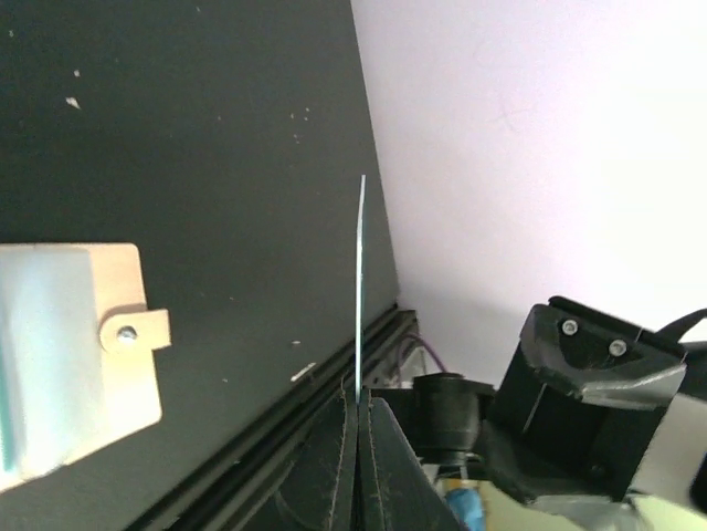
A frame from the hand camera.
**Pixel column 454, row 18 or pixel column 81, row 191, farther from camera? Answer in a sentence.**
That's pixel column 454, row 18.

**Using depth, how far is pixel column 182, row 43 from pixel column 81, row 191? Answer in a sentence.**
They're about 5.9 in apart.

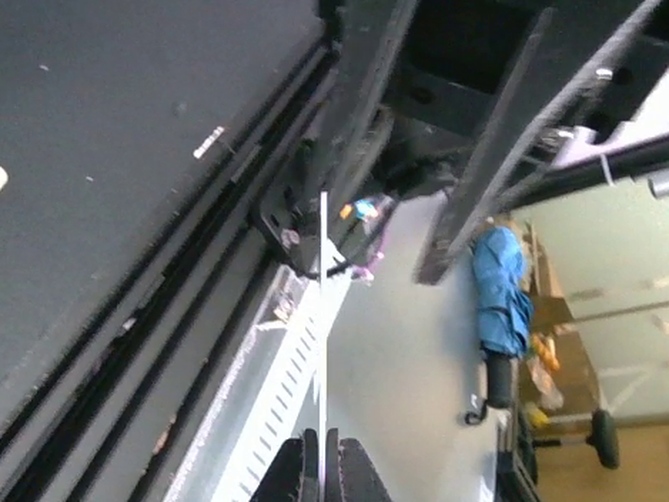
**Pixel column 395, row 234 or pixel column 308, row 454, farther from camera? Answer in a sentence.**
That's pixel column 395, row 234.

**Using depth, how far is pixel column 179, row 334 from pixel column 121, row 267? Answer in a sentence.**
They're about 2.0 in apart.

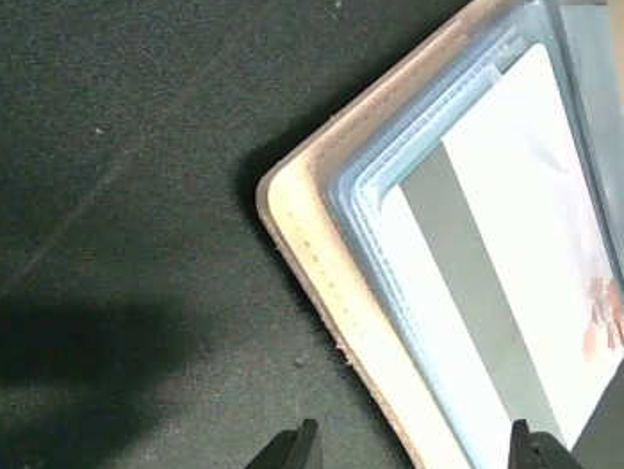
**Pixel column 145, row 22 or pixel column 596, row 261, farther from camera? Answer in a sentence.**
That's pixel column 596, row 261.

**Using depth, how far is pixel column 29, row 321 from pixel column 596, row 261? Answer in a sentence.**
They're about 4.6 in apart.

